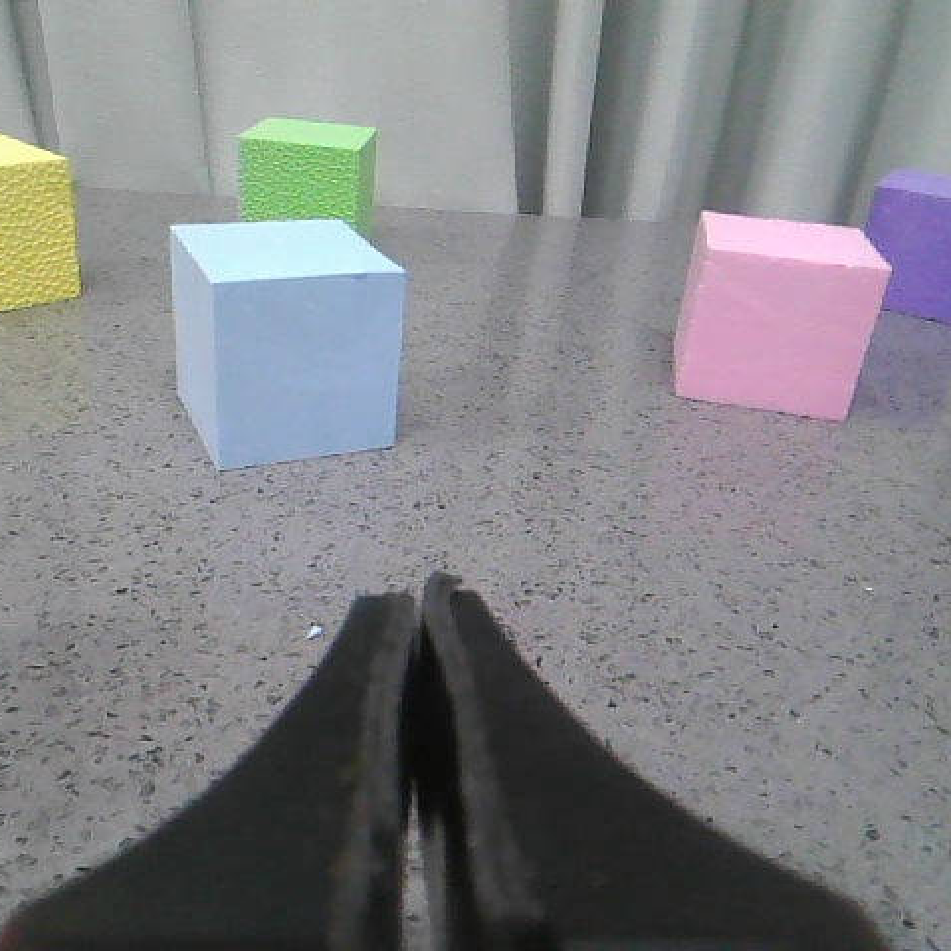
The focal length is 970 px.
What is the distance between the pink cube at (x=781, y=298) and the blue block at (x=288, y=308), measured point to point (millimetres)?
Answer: A straight line from the pink cube at (x=781, y=298) to the blue block at (x=288, y=308) would be 182 mm long.
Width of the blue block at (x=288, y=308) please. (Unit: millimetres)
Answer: The estimated width of the blue block at (x=288, y=308) is 77 mm.
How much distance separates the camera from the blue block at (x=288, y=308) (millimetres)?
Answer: In camera coordinates, the blue block at (x=288, y=308) has a depth of 285 mm.
